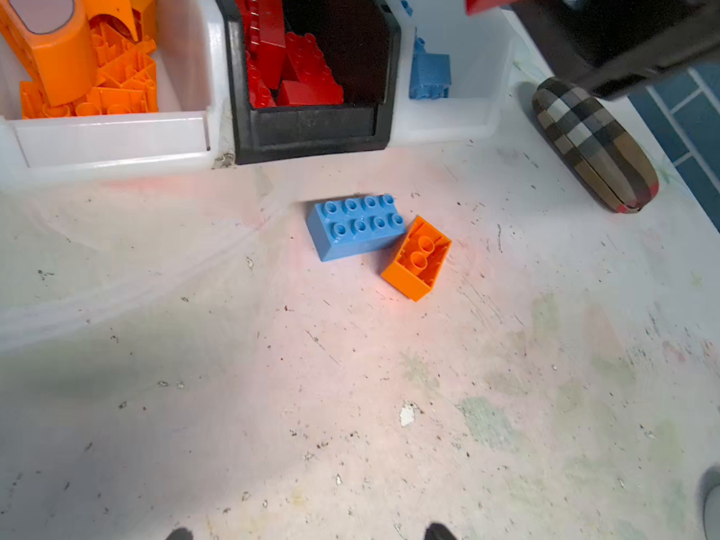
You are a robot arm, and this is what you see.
When the white bin located at column 66, row 150 is dragged toward the photo's centre, which side of it leads, left or right?
Answer:
right
Gust hitting the white bin located at column 66, row 150 on its centre-facing side: would it move right or left in the photo?
Answer:
left
